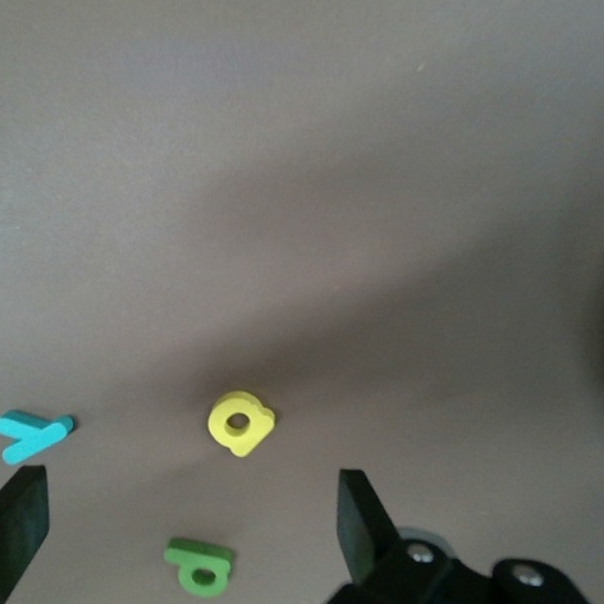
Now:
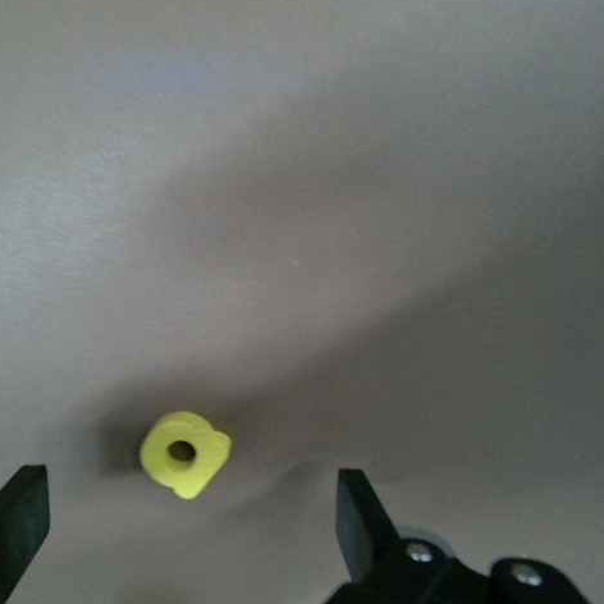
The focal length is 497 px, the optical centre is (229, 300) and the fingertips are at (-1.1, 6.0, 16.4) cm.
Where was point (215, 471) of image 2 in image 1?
[263, 436]
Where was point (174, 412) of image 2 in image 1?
[234, 391]
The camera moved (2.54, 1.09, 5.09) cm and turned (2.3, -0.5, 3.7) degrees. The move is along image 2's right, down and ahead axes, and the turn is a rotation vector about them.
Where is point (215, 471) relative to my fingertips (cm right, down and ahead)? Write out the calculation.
In image 1: (263, 436)
Lens distortion: small
With the camera's turn undone = (263, 436) rotated by (-2.3, 0.5, -3.7) degrees = (277, 455)
Disparity in x = 277 - 215 = 62 px
Pixels from centre = 277 - 229 = 48 px
Depth = (focal length · move right - pixels from centre · move ahead) / disparity = (497 · 2.54 - 48 · 5.09) / 62 = (1262.38 - 244.32) / 62 = 1018.06 / 62 = 16.4 cm
Right of the camera = (x - centre x) · depth / focal length = (215 - 229) · 16.4 / 497 = -0.5 cm
Down from the camera = (y - centre y) · depth / focal length = (471 - 300) · 16.4 / 497 = 5.6 cm
Offset = (right, down, depth) - fingertips = (-0.5, 5.6, 16.4) - (-1.1, 6.0, 16.4) = (0.6, -0.4, 0.0) cm
Would closing now pinch that exact spot? yes
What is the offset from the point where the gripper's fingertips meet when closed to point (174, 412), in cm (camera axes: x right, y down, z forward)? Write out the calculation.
In image 1: (234, 391)
Lens distortion: small
With the camera's turn undone = (234, 391) rotated by (-2.3, 0.5, -3.7) degrees = (245, 411)
Disparity in x = 245 - 174 = 71 px
Pixels from centre = 245 - 229 = 16 px
Depth = (focal length · move right - pixels from centre · move ahead) / disparity = (497 · 2.54 - 16 · 5.09) / 71 = (1262.38 - 81.44) / 71 = 1180.94 / 71 = 16.6 cm
Right of the camera = (x - centre x) · depth / focal length = (174 - 229) · 16.6 / 497 = -1.8 cm
Down from the camera = (y - centre y) · depth / focal length = (412 - 300) · 16.6 / 497 = 3.7 cm
Offset = (right, down, depth) - fingertips = (-1.8, 3.7, 16.6) - (-1.1, 6.0, 16.4) = (-0.7, -2.3, 0.2) cm
Would closing now pinch that exact spot? no
